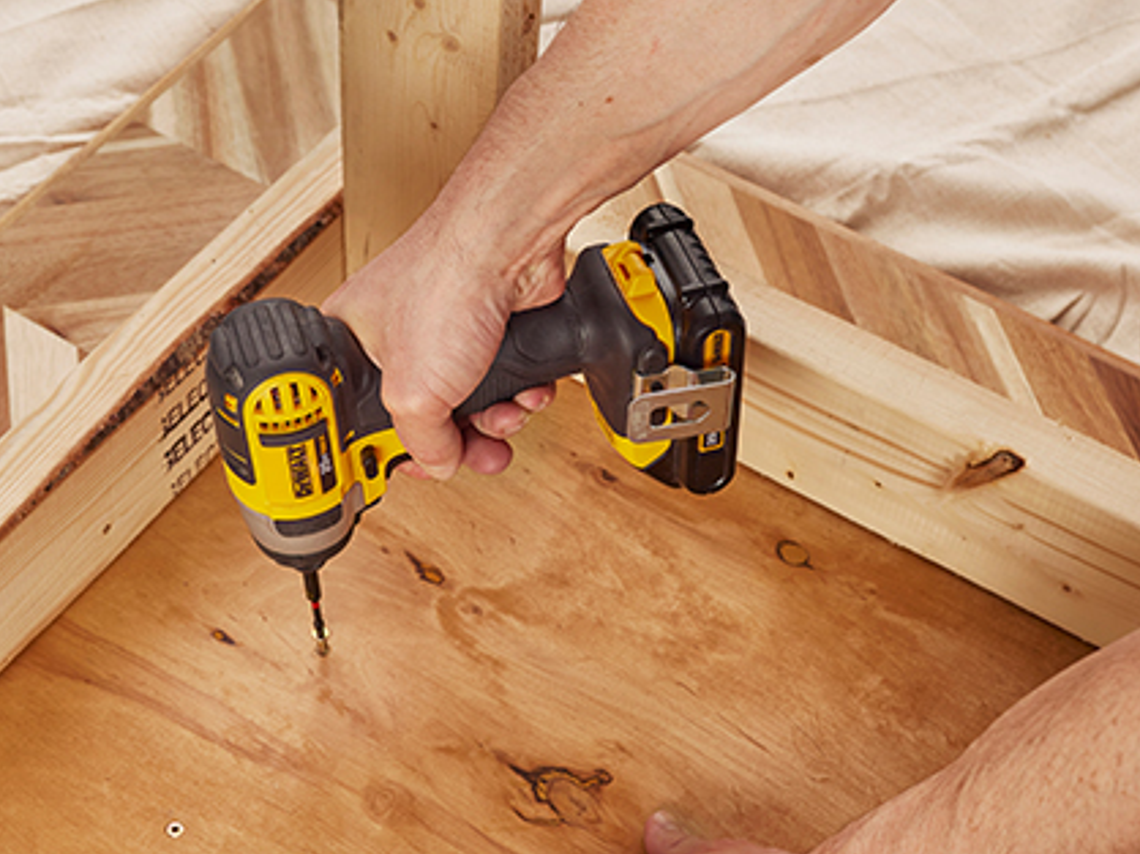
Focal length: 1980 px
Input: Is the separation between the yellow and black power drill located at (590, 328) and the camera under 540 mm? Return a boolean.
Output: false
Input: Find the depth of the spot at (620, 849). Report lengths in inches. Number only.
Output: 32.6
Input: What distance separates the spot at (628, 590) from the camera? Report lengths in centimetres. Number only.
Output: 89.6
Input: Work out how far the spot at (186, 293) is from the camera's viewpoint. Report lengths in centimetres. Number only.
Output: 89.3
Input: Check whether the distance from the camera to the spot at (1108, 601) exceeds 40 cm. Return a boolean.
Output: true
